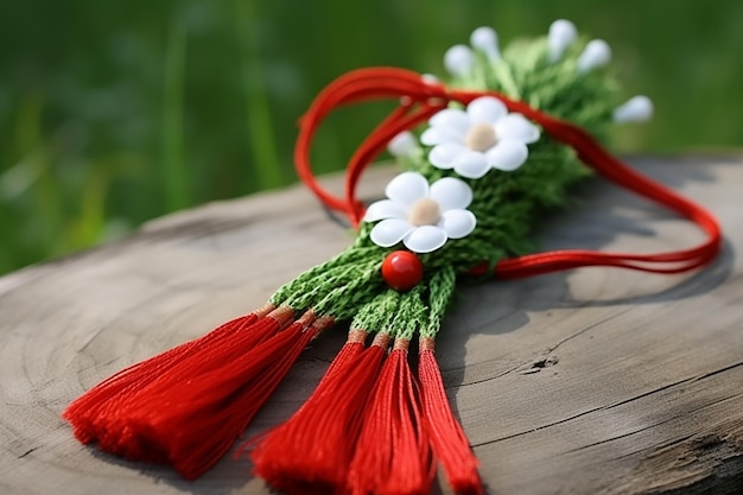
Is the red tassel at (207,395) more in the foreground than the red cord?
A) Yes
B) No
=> A
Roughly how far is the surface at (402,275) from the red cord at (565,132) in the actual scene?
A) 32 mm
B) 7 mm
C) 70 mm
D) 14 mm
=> C
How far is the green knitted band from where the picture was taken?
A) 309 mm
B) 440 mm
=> A
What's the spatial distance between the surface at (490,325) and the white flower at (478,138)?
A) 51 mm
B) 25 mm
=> A
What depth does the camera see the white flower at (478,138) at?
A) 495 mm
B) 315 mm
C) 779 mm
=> B
